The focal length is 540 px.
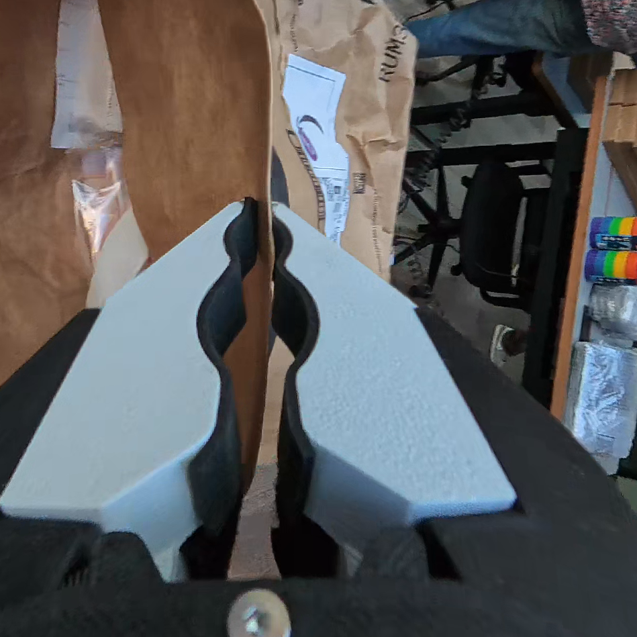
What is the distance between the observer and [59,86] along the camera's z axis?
249mm

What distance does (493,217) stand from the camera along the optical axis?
2226 mm

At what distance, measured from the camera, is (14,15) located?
0.222 metres

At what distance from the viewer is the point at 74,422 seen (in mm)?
74

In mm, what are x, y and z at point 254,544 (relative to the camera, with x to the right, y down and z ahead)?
(-196, 620, 1610)

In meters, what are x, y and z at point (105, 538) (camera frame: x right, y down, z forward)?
(-0.025, 0.025, 0.063)

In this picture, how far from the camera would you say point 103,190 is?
27.4cm

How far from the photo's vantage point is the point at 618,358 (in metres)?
1.645

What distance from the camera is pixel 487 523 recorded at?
6.8 centimetres

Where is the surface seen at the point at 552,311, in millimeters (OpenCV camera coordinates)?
(689, -37, 1721)

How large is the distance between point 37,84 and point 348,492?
260 mm

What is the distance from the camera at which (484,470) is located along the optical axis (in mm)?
74

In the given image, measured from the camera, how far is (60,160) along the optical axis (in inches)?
10.39
